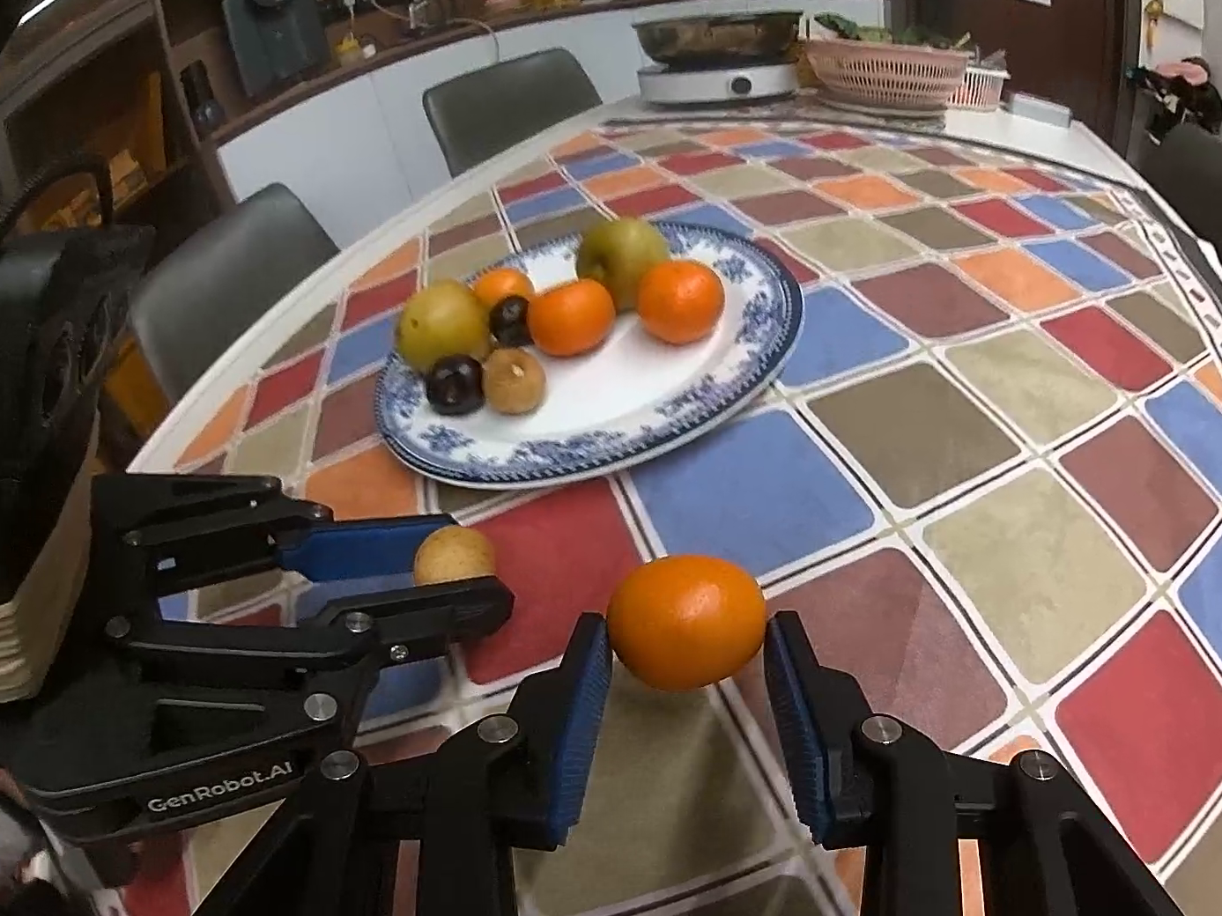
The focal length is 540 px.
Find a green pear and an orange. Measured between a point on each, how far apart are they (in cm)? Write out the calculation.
Green pear: pixel (618, 250), depth ≈ 23.9 cm
Orange: pixel (686, 620), depth ≈ 11.2 cm
Offset in the image plane ≈ 14.2 cm
Depth offset = 23.9 - 11.2 = 12.7 cm
Straight-line distance = sqrt(offset in the image plane^2 + depth offset^2) = sqrt(14.2^2 + 12.7^2) = 19.1 cm
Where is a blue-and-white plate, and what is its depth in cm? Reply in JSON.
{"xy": [618, 405], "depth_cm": 21.9}
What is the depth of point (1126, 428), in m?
0.183
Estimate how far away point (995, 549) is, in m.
0.158
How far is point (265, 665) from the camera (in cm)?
7.8
